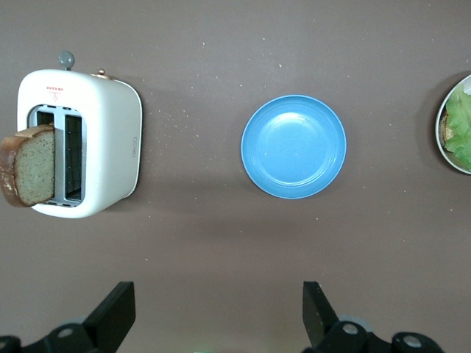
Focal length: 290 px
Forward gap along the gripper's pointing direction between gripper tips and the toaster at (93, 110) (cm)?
25.5 centimetres

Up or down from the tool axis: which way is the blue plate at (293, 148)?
Up

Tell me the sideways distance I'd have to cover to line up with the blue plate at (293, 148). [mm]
118 millimetres right

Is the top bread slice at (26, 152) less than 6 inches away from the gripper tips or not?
No

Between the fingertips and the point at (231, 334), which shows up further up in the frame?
The fingertips

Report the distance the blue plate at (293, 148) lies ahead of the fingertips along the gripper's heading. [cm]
40.3 centimetres

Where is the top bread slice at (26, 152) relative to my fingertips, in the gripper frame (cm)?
26.5 centimetres left, 7.9 centimetres up and 21.1 centimetres forward

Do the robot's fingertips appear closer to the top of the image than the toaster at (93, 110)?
No

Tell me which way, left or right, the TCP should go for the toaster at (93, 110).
Left

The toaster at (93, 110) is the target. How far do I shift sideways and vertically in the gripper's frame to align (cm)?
19.7 centimetres left and 14.0 centimetres up

